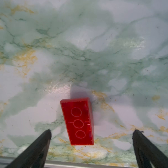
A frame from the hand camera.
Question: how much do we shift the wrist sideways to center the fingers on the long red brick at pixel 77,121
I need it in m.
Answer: Left by 0.014 m.

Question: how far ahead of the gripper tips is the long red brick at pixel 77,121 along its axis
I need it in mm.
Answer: About 21 mm.

